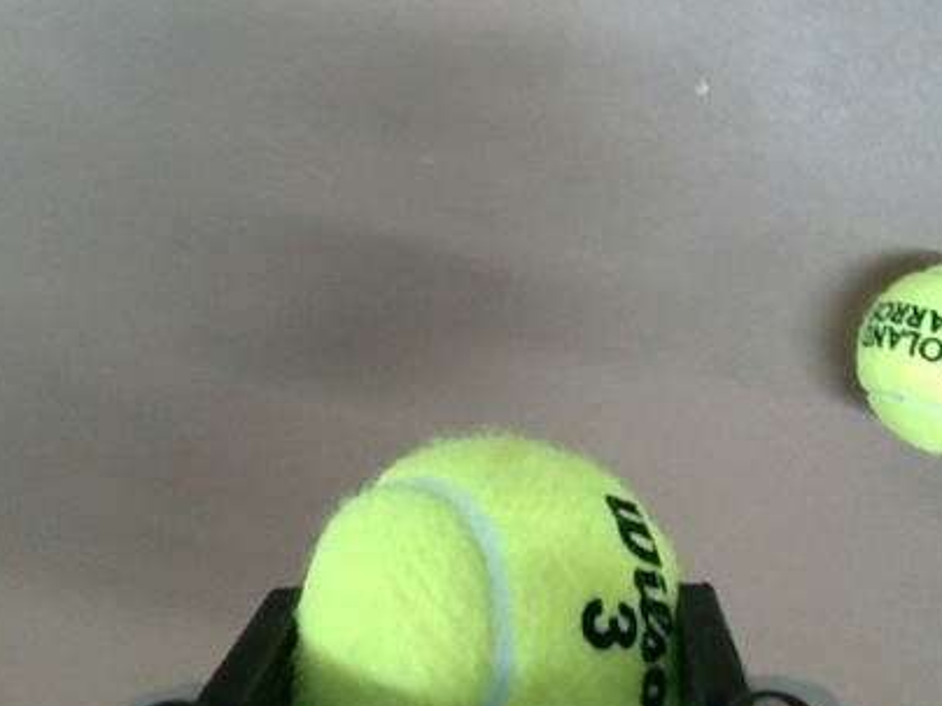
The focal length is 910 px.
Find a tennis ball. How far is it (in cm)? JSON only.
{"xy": [486, 697], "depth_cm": 12.0}
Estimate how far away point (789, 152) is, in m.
0.339
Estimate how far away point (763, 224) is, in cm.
34.7
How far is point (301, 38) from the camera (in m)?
0.345
